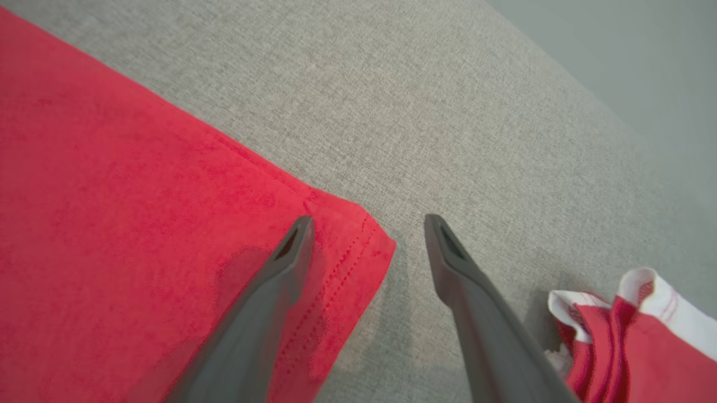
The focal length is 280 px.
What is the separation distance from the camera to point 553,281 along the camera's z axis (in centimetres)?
15.9

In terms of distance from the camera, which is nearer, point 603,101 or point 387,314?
point 387,314

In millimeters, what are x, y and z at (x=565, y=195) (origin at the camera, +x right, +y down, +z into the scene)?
(136, -4, 178)

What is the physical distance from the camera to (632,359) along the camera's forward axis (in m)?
0.11

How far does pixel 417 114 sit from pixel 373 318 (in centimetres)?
10.8

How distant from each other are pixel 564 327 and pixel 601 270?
0.235 ft

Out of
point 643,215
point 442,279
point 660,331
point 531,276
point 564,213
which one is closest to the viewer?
point 442,279

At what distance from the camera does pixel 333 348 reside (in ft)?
0.34

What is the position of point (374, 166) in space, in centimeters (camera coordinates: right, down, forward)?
(0.8, -1.7, 13.8)

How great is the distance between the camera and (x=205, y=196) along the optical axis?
4.27 inches

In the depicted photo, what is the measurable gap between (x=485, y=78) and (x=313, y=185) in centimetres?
13.8

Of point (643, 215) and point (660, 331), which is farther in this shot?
point (643, 215)

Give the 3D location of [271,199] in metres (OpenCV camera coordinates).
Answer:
(-0.036, 0.000, 0.115)

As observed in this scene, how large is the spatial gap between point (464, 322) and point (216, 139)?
0.11 meters

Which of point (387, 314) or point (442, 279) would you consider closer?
point (442, 279)

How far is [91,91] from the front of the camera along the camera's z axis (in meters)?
0.10

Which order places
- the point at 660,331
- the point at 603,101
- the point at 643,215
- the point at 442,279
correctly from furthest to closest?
1. the point at 603,101
2. the point at 643,215
3. the point at 660,331
4. the point at 442,279

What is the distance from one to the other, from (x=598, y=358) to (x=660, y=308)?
0.125 feet

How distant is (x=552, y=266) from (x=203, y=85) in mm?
207

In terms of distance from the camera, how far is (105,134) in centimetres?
10.0

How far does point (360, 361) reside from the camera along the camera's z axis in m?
0.12

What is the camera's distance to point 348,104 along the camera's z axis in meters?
0.14

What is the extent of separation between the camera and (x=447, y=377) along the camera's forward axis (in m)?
0.13
